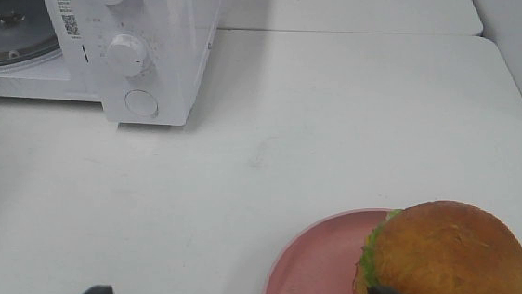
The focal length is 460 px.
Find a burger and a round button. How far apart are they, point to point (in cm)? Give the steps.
Burger: pixel (447, 254), depth ≈ 30.7 cm
Round button: pixel (141, 102), depth ≈ 51.3 cm
Gap across the image ≈ 28.4 cm
Depth gap = 51.3 − 30.7 = 20.6 cm
Total distance = √(gap across the image² + depth gap²) = √(28.4² + 20.6²) = 35.1 cm
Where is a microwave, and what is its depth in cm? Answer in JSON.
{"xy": [128, 51], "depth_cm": 44.6}
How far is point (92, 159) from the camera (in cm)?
52.0
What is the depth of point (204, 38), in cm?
58.7
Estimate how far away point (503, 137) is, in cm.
52.6
